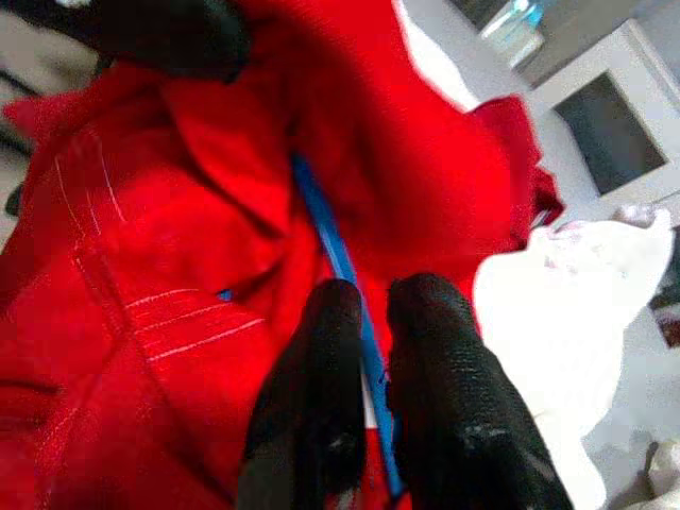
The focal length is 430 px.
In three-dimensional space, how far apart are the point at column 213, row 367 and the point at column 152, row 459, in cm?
2.4cm

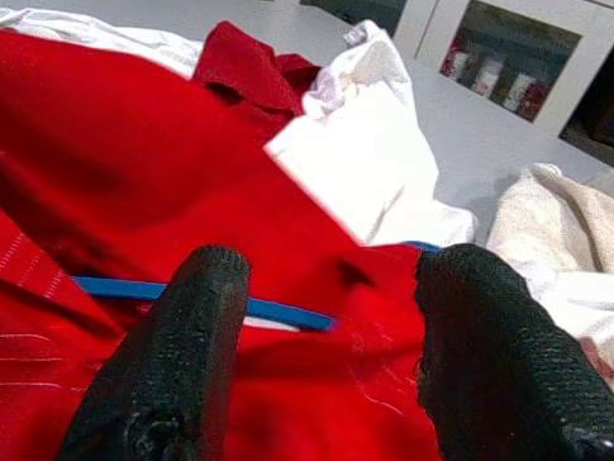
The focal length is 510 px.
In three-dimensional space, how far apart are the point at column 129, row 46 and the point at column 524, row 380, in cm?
61.9cm

